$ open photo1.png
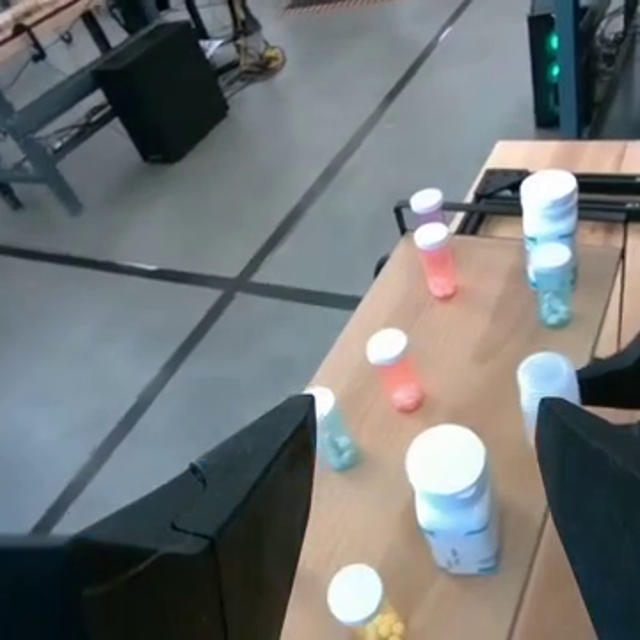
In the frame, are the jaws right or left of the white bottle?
left
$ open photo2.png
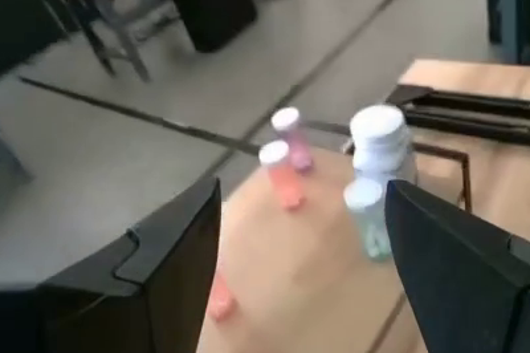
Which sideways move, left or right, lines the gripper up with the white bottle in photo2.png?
right
